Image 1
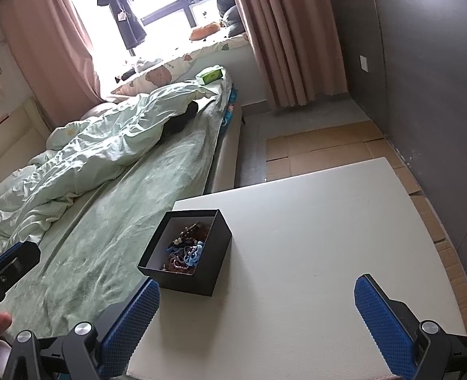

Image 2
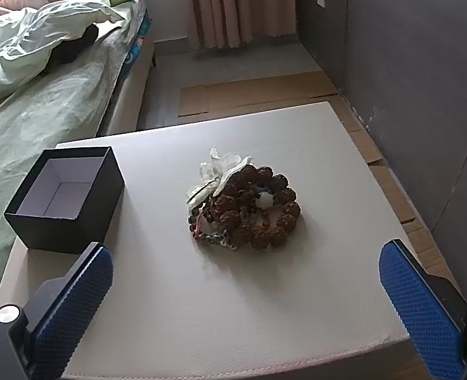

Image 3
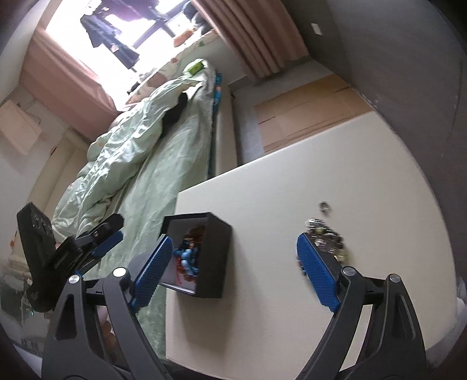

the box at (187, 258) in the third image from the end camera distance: 35.1 centimeters
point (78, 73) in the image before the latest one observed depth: 74.3 centimeters
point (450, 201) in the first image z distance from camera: 60.0 centimeters
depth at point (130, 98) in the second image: 108.6 centimeters
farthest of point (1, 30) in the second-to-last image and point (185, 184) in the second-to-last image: Point (1, 30) in the second-to-last image
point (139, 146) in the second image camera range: 47.5 centimeters
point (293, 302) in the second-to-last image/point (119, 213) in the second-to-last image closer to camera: Point (293, 302) in the second-to-last image
